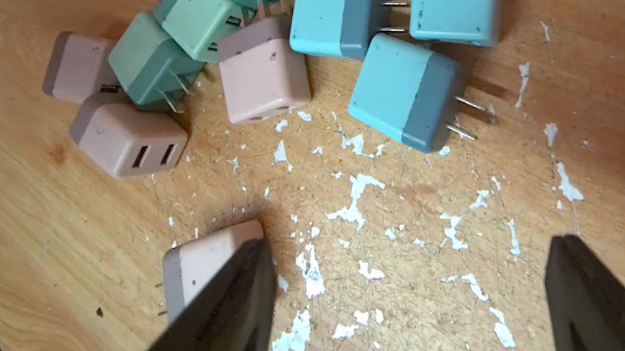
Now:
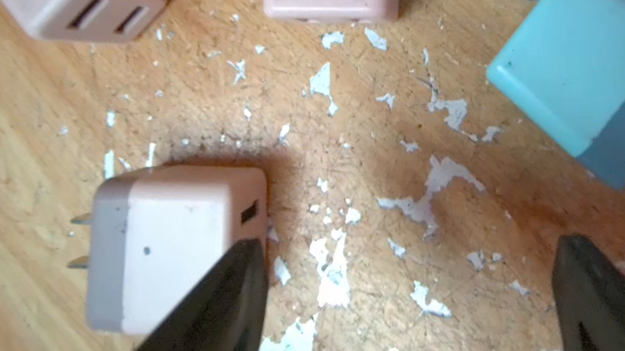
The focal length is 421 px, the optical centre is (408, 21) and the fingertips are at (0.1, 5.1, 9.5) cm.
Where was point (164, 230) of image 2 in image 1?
[200, 266]
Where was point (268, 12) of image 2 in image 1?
[231, 121]
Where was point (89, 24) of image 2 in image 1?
[144, 162]
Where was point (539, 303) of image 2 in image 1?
[433, 248]
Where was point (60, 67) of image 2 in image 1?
[138, 199]
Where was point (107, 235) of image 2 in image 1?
[172, 282]
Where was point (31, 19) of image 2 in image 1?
[113, 169]
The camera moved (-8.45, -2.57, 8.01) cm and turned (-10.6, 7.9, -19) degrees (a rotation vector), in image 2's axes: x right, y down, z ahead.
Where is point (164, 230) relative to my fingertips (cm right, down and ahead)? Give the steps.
In image 1: (200, 266)
Lens distortion: small, but non-square pixels can throw off triangulation
Estimated depth ≈ 12.3 cm
Right of the camera ≈ -7.2 cm
Down from the camera ≈ 5.7 cm
Offset = (right, down, depth) - fingertips = (-7.2, 5.7, 12.3) - (0.1, 5.1, 9.5) = (-7.3, 0.6, 2.8) cm
Between the fingers? no
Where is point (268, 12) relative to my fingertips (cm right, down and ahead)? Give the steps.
In image 1: (231, 121)
Lens distortion: small
With the camera's turn undone = (231, 121) rotated by (10.6, -7.9, 19) degrees = (150, -29)
Parallax in x = 150 - 268 = -118 px
Pixels from centre = 150 - 408 = -258 px
Depth = (focal length · move right - pixels from centre · move ahead) / parallax = (421 · (-8.45) - (-258) · 8.01) / (-118) = (-3557.45 - (-2066.58)) / (-118) = -1490.87 / (-118) = 12.6 cm
Right of the camera = (x - centre x) · depth / focal length = (268 - 408) · 12.6 / 421 = -4.2 cm
Down from the camera = (y - centre y) · depth / focal length = (12 - 21) · 12.6 / 421 = -0.3 cm
Offset = (right, down, depth) - fingertips = (-4.2, -0.3, 12.6) - (0.1, 5.1, 9.5) = (-4.3, -5.4, 3.1) cm
Between the fingers? no
